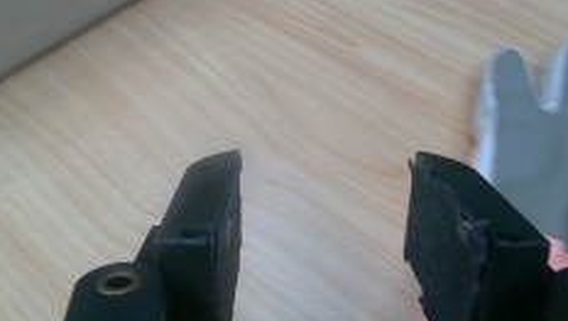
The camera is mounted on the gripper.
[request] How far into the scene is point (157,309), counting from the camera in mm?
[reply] 63 mm
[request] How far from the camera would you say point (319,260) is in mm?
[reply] 222 mm
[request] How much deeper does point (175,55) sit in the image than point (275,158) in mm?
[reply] 48 mm
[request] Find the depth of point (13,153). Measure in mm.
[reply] 259 mm
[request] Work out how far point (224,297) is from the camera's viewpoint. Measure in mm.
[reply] 78 mm
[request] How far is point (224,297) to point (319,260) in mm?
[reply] 148 mm
